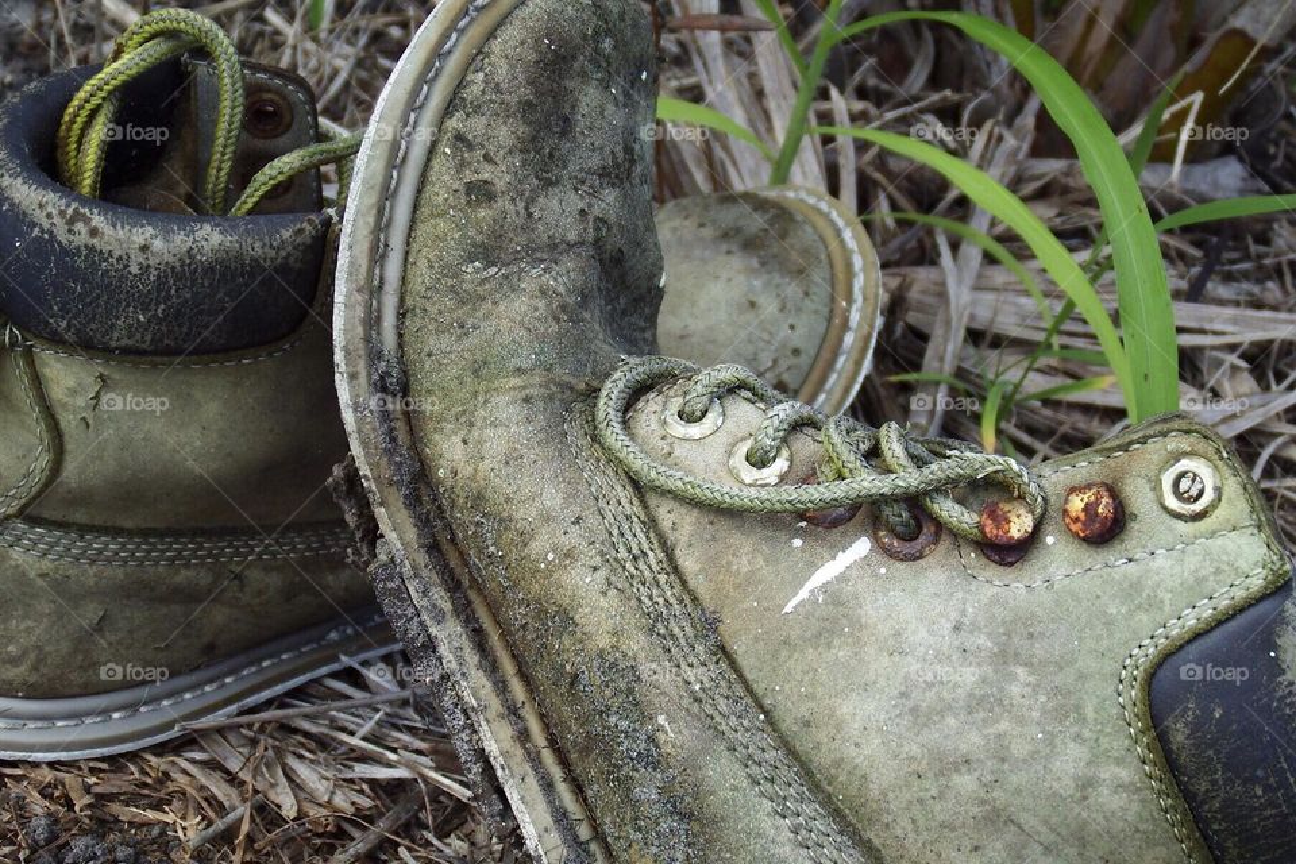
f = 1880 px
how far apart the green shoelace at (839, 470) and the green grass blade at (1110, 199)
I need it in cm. 11.8 centimetres
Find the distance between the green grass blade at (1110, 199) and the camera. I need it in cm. 47.3 centimetres
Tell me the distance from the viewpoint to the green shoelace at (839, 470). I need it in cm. 41.0 centimetres
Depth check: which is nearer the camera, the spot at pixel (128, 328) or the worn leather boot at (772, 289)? the spot at pixel (128, 328)
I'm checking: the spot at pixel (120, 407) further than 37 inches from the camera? no
